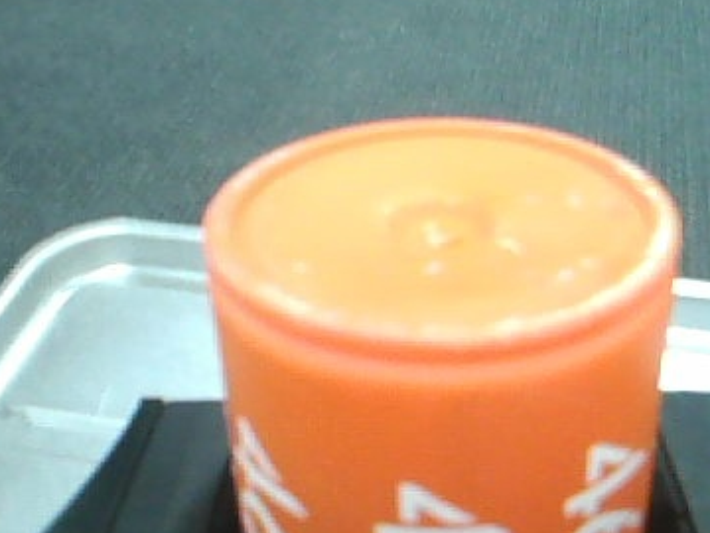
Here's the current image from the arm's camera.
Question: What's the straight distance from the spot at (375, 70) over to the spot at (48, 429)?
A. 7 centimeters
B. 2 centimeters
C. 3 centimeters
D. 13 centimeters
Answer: D. 13 centimeters

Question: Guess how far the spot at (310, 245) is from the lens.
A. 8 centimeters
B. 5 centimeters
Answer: A. 8 centimeters

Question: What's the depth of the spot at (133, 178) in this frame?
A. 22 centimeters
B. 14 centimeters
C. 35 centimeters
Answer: A. 22 centimeters

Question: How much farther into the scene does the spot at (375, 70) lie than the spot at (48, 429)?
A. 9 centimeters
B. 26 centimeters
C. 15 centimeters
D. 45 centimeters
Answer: A. 9 centimeters

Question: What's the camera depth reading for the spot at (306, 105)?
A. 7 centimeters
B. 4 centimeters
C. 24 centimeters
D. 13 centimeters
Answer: C. 24 centimeters

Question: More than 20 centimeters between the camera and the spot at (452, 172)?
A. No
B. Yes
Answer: A. No

